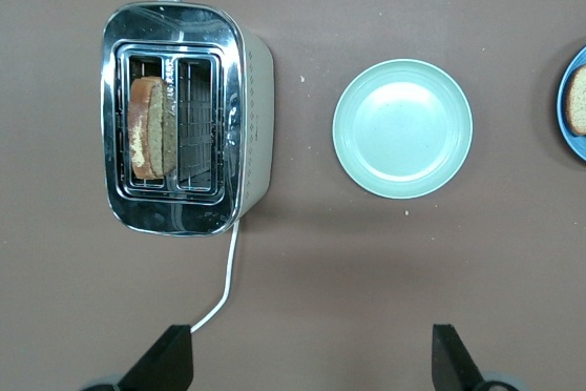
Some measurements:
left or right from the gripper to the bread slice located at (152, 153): Left.
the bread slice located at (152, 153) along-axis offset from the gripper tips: 25 cm.
